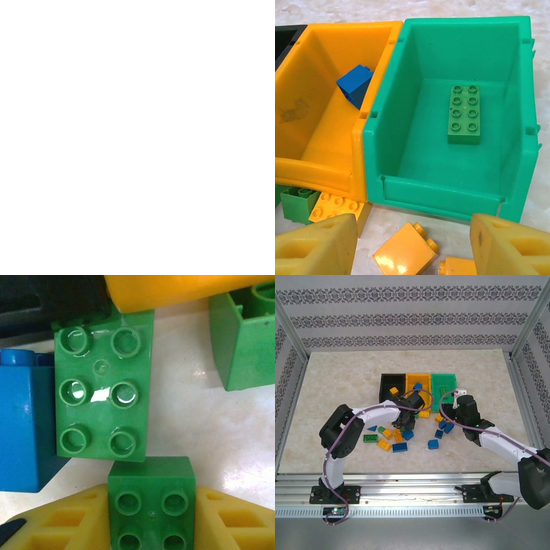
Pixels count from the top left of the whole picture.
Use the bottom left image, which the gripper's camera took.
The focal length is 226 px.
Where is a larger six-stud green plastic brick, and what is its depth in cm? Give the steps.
Location: (103, 386)
Endpoints: (55, 379), (149, 383)
Size in the image = √((149 − 55)² + (383 − 379)²) = 94 px
Physical size ≈ 3.1 cm
Distance from the camera = focal length × physical size ÷ size in the image = 226 × 3.1 ÷ 94 = 7.5 cm
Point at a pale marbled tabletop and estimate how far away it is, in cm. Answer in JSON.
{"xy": [211, 441], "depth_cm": 9.6}
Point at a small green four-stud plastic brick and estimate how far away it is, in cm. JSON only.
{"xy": [151, 487], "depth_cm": 8.1}
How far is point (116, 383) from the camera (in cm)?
6.9
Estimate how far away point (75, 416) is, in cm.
7.5
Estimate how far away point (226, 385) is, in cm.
7.8
